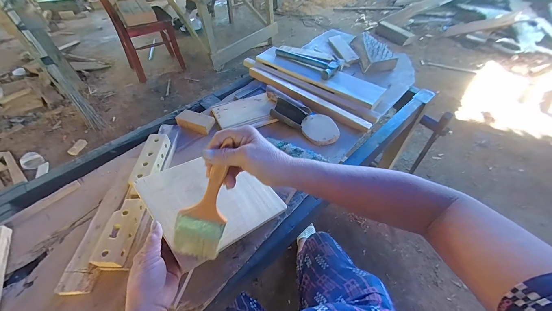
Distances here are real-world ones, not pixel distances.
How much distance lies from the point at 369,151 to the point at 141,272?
0.550 meters

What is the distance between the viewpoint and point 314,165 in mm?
297

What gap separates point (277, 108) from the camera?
2.217ft

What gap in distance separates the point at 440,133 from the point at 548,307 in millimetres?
854

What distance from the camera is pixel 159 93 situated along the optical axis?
2.038 meters

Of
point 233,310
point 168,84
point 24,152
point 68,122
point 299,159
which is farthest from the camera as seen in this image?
point 168,84

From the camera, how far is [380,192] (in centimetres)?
28.5

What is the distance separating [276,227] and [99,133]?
1790 mm

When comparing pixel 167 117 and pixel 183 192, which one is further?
pixel 167 117

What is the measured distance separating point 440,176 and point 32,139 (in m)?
2.799

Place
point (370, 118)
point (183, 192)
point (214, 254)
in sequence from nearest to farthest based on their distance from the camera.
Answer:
point (214, 254), point (183, 192), point (370, 118)

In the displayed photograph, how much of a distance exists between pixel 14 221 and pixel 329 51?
1.061 metres

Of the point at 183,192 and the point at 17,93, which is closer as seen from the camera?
the point at 183,192

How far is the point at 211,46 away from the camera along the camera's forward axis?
2.102 m

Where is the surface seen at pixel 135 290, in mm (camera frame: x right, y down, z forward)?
(-182, 175, 302)

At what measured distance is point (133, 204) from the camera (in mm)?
452

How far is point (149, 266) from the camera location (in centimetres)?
32.1

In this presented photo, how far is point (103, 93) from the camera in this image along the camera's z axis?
2.042 m

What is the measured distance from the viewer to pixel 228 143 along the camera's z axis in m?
0.303

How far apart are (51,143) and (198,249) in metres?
1.973

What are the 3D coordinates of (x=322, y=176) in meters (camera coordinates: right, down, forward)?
(0.060, 0.026, 0.299)

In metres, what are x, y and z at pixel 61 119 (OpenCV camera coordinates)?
(-1.658, -0.278, 1.797)

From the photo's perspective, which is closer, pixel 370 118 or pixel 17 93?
pixel 370 118
